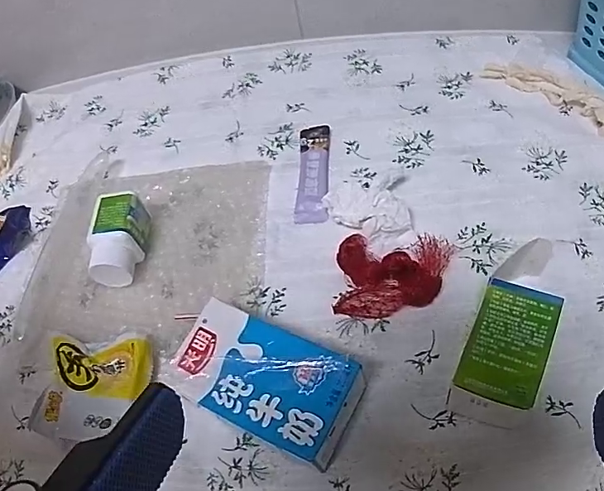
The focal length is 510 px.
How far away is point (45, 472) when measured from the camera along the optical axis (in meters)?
0.321

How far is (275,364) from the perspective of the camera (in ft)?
0.959

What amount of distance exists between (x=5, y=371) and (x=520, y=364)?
1.311ft

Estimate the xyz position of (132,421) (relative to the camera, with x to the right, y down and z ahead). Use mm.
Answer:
(-36, 35, 96)

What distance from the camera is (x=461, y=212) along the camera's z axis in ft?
1.245

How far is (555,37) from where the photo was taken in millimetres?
489

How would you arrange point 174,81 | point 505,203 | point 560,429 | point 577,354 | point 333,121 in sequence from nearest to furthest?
point 560,429
point 577,354
point 505,203
point 333,121
point 174,81

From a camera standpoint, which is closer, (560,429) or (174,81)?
(560,429)

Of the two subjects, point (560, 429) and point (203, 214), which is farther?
point (203, 214)

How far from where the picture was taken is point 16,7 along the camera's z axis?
0.516 metres

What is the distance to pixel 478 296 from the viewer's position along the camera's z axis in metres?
0.335

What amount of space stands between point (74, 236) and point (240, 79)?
237 millimetres

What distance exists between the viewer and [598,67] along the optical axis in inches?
16.60

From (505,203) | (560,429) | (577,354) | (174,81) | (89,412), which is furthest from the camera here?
(174,81)

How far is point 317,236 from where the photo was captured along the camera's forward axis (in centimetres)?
39.2

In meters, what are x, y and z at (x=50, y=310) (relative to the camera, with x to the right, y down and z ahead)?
(-0.221, 0.054, 0.404)

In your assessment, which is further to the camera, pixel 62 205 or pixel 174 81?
pixel 174 81

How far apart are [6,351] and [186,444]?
20.2 cm

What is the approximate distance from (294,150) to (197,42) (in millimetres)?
225

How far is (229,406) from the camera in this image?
0.283 m

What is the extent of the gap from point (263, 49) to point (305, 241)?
0.281 metres

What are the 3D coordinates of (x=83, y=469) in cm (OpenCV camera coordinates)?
(-4.1, 3.9, 8.0)

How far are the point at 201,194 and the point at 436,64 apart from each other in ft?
0.886
